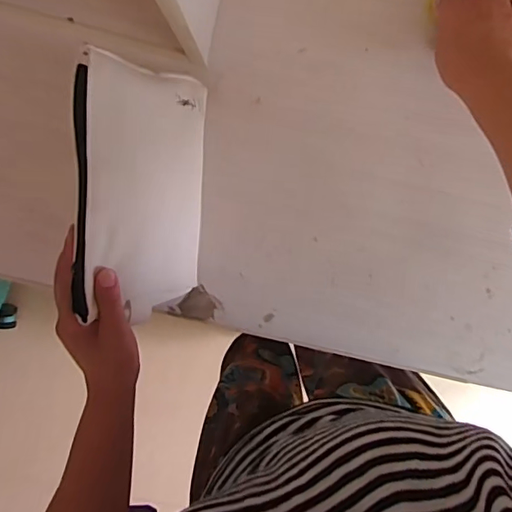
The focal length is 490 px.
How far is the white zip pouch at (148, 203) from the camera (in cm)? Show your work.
Endpoints: (134, 64), (134, 322)
Physical size ≈ 24.4 cm
Apparent size = 322 − 64 = 258 px
Depth = focal length × physical size ÷ apparent size = 490 × 24.4 ÷ 258 = 46.3 cm
